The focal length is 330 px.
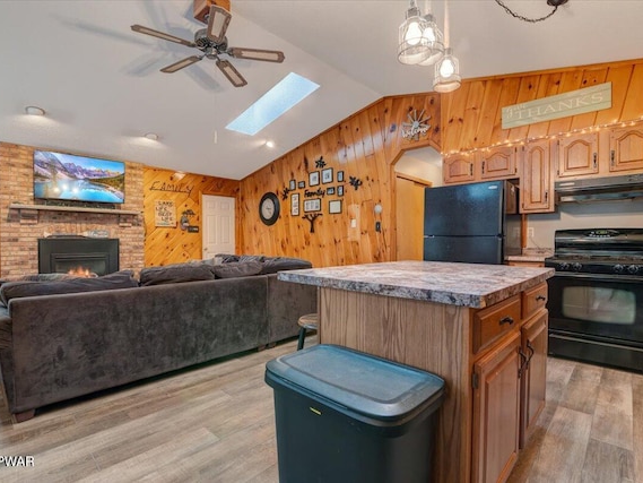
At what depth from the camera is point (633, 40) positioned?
279cm

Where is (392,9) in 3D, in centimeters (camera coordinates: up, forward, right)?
(195, 283, 59)

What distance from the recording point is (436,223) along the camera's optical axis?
3904mm

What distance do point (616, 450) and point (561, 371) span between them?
117 cm

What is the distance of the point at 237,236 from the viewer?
7.67m

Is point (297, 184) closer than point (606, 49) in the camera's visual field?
No

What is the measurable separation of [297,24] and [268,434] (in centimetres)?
355

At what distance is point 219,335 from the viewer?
9.66 feet

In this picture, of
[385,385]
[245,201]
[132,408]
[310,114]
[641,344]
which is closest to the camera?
[385,385]

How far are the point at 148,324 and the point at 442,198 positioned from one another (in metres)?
3.22

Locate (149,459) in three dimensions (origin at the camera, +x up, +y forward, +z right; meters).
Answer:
(-1.12, 1.69, -0.88)

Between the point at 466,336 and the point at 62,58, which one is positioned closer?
the point at 466,336

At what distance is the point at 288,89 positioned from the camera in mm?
4978

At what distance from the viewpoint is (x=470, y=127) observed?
4093 mm

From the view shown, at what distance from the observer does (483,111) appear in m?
3.99

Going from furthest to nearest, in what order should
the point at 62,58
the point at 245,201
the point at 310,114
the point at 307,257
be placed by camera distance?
the point at 245,201
the point at 307,257
the point at 310,114
the point at 62,58

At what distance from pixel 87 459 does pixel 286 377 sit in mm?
1417

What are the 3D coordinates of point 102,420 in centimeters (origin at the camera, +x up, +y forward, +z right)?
(-111, 204, -137)

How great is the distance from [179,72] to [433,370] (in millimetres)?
4243

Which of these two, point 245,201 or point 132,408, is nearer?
point 132,408

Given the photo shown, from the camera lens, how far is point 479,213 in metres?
3.55

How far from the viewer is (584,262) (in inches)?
118

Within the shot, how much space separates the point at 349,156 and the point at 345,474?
199 inches
